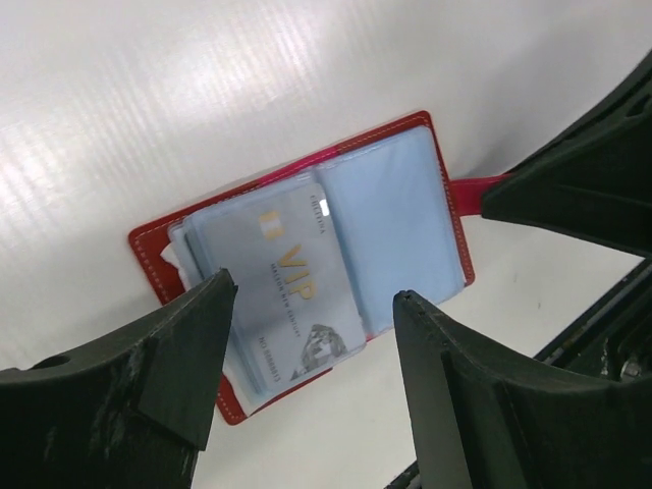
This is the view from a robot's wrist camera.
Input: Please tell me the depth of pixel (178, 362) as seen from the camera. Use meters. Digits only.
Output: 0.100
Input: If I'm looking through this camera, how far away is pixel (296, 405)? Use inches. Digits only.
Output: 8.1
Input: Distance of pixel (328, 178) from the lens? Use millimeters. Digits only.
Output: 185
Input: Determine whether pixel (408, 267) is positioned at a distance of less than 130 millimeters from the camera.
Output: no
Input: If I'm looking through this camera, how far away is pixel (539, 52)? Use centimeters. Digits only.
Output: 24.1
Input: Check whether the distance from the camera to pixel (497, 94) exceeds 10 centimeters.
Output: yes
